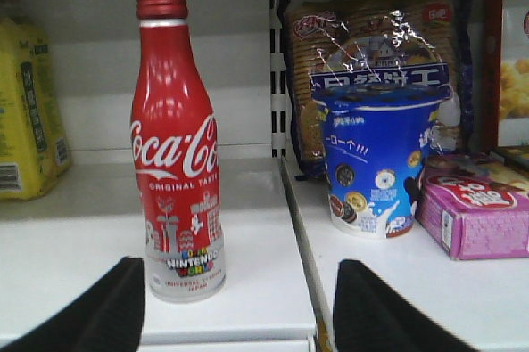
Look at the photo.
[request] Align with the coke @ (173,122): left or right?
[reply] left
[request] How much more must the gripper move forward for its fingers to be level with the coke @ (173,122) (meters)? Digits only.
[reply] 0.139
